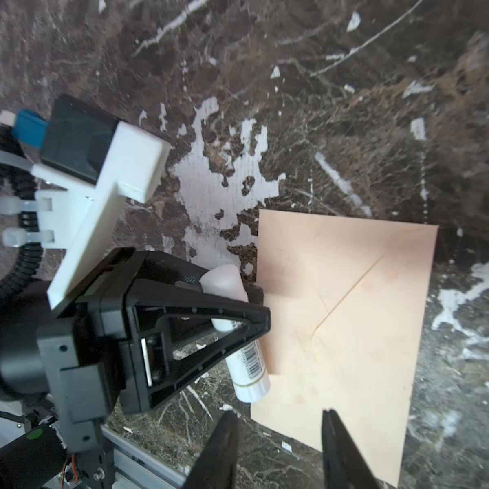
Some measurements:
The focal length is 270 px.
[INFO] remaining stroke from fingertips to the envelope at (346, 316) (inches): 3
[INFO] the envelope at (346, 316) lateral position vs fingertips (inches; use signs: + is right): 2
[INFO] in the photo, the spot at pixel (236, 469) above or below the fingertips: below
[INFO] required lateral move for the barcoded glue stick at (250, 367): left
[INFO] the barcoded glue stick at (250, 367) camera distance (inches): 7
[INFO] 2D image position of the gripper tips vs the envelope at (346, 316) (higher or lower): lower
